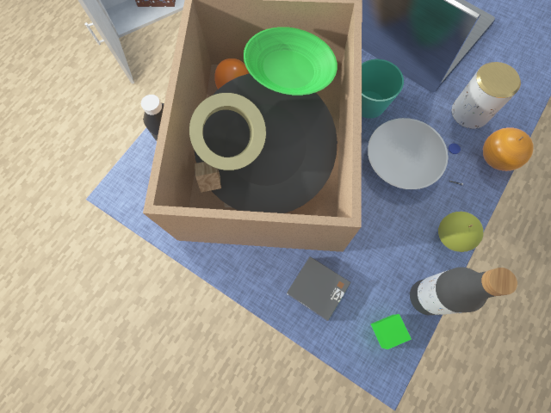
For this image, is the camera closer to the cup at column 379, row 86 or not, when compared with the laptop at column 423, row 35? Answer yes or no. no
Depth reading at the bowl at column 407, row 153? 705 mm
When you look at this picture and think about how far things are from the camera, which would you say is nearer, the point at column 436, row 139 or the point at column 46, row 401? the point at column 436, row 139
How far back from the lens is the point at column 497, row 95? 620 mm
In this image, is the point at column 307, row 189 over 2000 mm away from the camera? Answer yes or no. no
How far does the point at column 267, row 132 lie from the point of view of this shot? 636 mm
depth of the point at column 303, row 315 622 mm
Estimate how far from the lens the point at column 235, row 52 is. 744 mm
